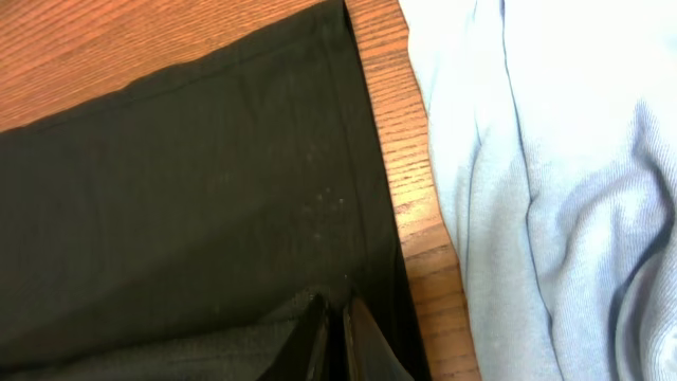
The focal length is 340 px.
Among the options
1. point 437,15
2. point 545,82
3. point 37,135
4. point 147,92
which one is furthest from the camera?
point 37,135

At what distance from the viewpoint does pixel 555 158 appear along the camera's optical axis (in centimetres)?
16.5

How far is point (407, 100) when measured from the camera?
195 mm

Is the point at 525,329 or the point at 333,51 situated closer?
the point at 525,329

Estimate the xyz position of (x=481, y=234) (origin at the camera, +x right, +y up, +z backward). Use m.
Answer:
(0.073, -0.022, -0.170)

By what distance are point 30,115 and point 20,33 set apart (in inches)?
3.05

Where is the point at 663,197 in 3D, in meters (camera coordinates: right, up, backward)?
(0.139, -0.004, -0.144)

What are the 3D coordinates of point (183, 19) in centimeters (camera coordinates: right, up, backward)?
(-10.9, 12.2, -24.5)

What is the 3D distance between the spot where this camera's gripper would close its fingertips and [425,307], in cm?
9.9

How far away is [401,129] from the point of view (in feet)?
0.63

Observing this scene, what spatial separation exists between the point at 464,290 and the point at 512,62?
11.8 cm

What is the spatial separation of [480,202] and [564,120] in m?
0.06

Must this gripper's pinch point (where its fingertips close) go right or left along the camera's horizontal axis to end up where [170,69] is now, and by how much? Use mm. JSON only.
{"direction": "left", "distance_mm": 116}

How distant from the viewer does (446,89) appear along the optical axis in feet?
0.60

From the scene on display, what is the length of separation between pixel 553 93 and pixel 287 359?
174mm

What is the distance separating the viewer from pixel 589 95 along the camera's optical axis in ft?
0.53

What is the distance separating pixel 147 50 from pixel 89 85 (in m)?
0.06

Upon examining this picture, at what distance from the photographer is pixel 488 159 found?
0.567ft

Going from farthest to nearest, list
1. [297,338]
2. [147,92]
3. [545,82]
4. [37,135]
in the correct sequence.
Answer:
[37,135], [147,92], [545,82], [297,338]

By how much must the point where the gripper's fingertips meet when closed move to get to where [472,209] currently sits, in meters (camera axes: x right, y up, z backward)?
(0.069, 0.025, -0.077)

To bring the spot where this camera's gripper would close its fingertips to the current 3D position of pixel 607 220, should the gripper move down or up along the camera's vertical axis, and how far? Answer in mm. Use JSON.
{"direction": "up", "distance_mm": 21}

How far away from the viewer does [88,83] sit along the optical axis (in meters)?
0.26

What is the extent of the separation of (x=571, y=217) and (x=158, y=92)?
257 mm

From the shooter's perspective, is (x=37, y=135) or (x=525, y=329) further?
(x=37, y=135)

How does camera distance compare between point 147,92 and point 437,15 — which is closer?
point 437,15

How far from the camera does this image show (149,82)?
0.24 m

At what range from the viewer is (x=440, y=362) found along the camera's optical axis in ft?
0.56
